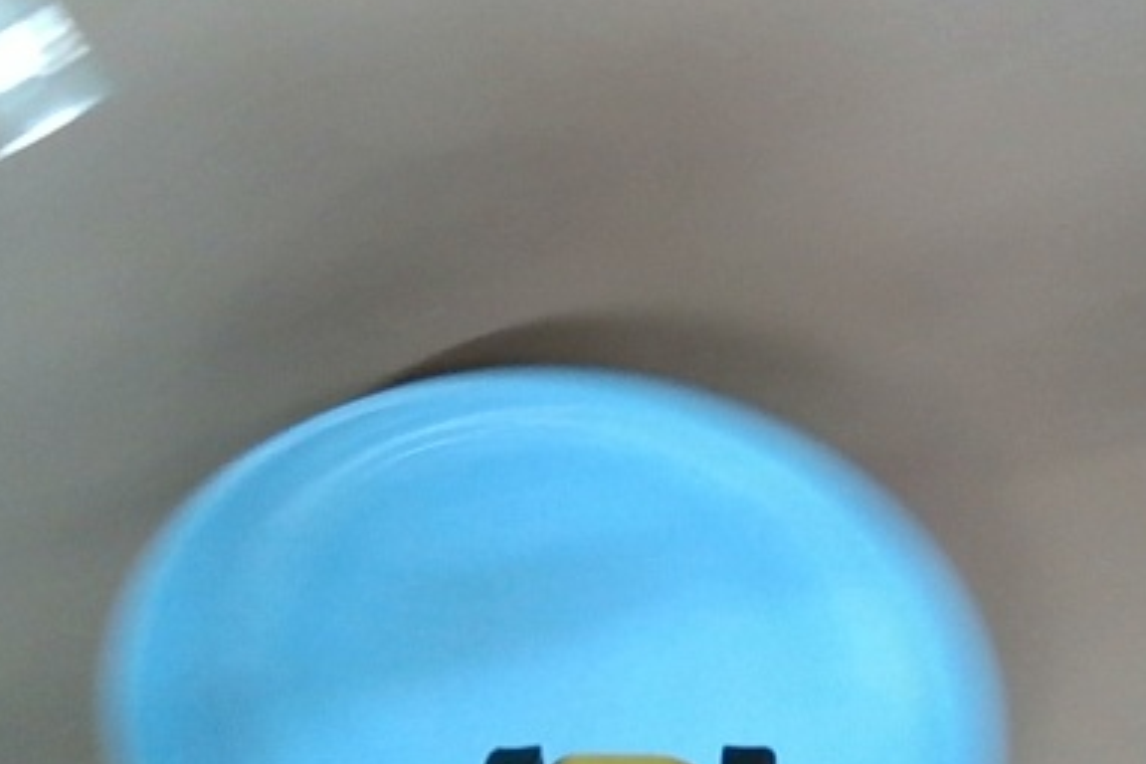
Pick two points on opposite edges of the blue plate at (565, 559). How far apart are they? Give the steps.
Physical span ≈ 20.4 cm
Opposite edges: (106, 670), (986, 637)
Span in the image = sqrt((986 - 106)^2 + (670 - 637)^2) = 881 px
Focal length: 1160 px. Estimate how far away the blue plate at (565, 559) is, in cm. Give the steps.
Depth = focal length * physical span / span in the image = 1160 * 20.4 / 881 = 26.9 cm
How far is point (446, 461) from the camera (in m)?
0.253
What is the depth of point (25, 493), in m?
0.268
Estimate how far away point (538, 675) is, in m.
0.278
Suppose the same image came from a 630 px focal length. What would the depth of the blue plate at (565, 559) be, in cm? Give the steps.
Depth = focal length * physical span / span in the image = 630 * 20.4 / 881 = 14.6 cm
